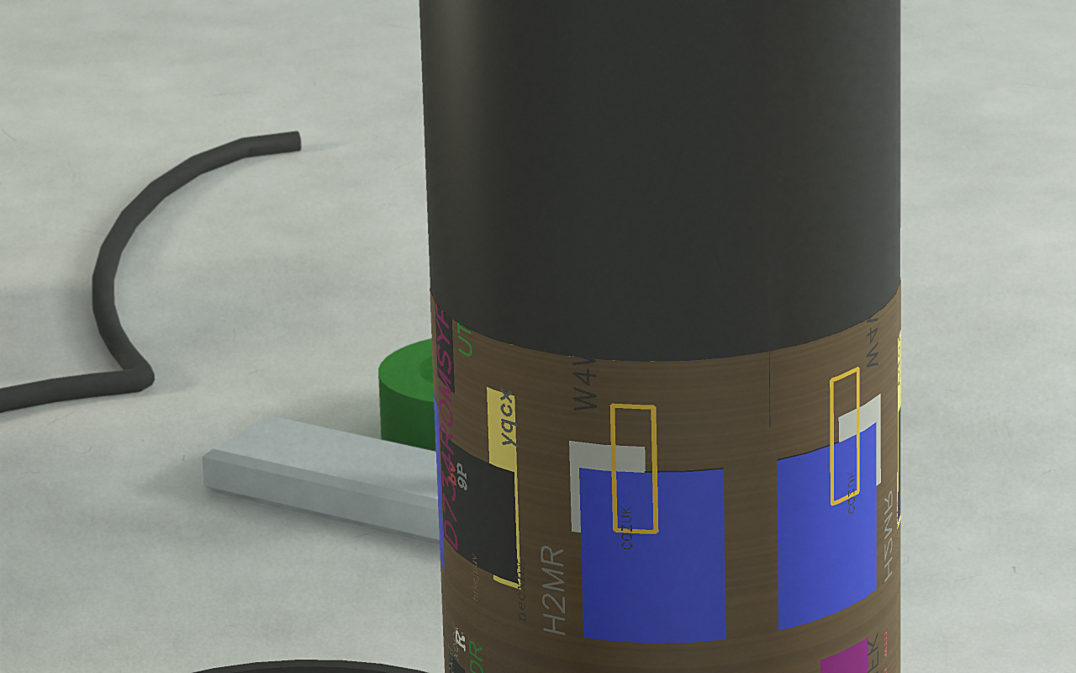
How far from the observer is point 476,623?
32.31 inches

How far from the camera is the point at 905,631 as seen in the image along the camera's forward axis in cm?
104.2

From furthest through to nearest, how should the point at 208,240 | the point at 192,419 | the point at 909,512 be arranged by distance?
1. the point at 208,240
2. the point at 192,419
3. the point at 909,512

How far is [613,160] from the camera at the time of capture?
76.9cm

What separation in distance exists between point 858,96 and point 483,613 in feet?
0.398

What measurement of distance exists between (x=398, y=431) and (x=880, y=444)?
1.159 feet

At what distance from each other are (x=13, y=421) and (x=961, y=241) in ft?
0.968

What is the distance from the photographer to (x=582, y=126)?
768mm

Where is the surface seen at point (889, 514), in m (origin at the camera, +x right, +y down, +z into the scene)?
(0.066, 0.033, 0.821)

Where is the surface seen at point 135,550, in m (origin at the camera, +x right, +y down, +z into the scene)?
(-0.101, 0.054, 1.101)

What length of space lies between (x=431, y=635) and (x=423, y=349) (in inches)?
5.67

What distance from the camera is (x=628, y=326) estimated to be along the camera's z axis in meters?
0.779

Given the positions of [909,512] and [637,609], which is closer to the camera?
[637,609]

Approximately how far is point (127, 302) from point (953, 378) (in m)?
0.245

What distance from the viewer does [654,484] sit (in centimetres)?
78.9

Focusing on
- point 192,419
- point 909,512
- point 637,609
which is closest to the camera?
point 637,609

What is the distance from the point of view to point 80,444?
46.02 inches

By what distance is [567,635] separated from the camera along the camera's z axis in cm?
80.5

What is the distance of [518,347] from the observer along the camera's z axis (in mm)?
790

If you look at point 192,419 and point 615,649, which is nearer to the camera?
point 615,649

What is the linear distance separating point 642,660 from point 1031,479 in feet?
1.129

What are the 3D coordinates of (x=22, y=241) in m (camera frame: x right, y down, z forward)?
(-0.156, -0.029, 1.324)

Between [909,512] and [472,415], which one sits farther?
[909,512]
